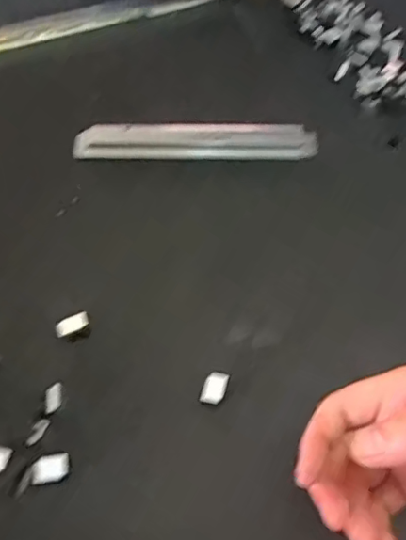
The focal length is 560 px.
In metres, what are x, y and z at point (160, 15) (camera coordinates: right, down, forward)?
(-0.045, -0.267, 0.568)

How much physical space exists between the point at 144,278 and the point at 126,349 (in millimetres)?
51

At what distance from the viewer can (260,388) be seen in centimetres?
39.6

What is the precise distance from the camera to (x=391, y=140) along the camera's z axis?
479mm

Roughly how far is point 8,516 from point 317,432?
189mm

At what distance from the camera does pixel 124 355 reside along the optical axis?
40.3 cm

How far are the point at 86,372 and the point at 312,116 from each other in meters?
0.288

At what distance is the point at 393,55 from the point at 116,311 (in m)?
0.359

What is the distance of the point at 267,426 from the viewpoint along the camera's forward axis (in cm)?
39.1

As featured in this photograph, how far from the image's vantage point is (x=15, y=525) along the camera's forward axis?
353mm

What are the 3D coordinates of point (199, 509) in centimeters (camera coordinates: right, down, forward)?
(-0.2, 15.1, 37.5)

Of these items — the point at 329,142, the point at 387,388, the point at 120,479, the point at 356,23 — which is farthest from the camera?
the point at 356,23

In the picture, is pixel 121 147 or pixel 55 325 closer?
pixel 55 325

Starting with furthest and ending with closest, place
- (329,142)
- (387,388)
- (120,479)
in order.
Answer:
1. (329,142)
2. (120,479)
3. (387,388)

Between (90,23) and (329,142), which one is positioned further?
(90,23)

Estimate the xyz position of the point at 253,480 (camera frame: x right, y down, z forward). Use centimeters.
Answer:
(3.4, 13.7, 38.1)

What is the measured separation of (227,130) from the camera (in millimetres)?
482

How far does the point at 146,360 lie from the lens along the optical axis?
0.403 meters

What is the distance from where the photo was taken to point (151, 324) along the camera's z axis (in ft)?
1.344

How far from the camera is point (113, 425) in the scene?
1.269 ft

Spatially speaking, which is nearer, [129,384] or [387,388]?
[387,388]

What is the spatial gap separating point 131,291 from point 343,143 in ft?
0.732

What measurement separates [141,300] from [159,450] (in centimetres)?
10.1
